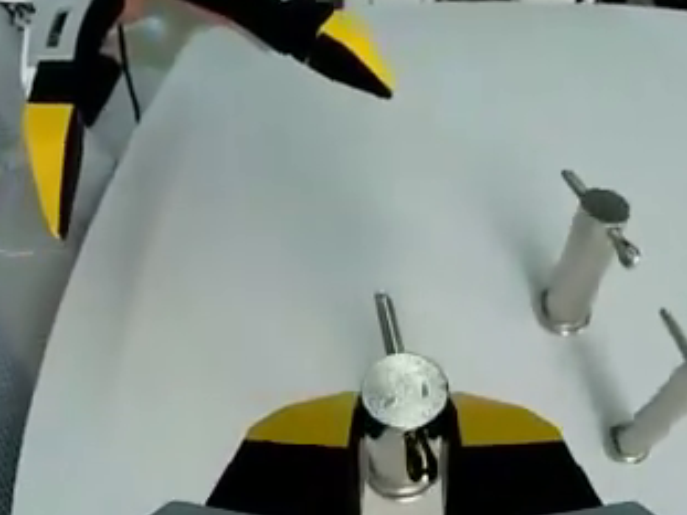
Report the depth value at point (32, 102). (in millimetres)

138 mm

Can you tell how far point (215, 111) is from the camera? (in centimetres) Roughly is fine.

34 cm

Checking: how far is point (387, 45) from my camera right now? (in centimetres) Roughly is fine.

40 cm

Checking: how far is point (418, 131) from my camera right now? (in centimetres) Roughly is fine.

30 cm

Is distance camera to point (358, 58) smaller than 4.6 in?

no

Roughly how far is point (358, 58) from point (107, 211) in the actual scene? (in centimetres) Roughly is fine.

18 cm

